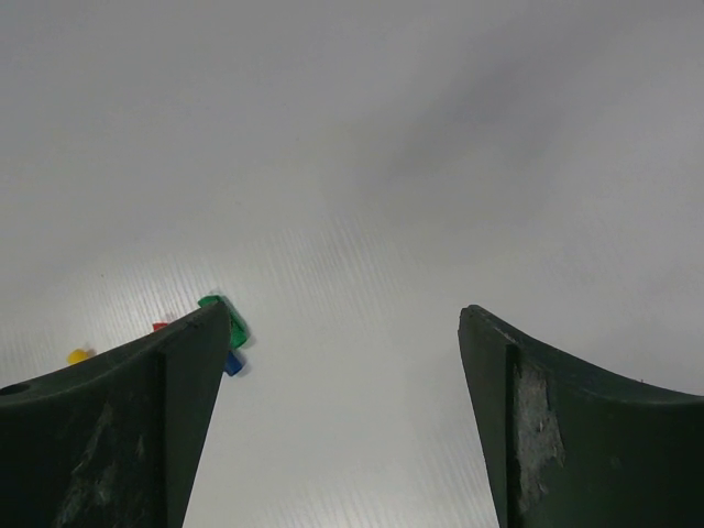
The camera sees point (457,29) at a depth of 12.1 inches.
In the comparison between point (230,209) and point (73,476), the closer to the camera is point (73,476).
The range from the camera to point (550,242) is 10.8 inches.
